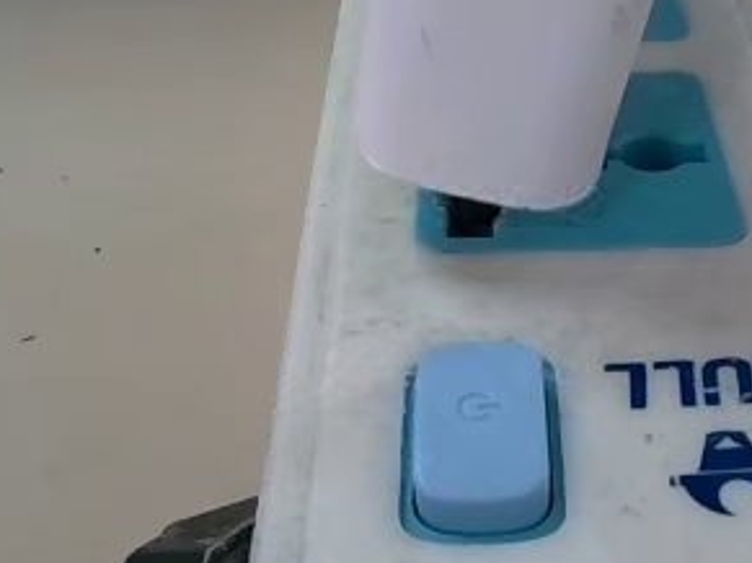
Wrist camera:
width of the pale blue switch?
0.011 m

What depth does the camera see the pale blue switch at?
0.077 m

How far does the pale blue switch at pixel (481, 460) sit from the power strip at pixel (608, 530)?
0.011 m

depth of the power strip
0.076 m

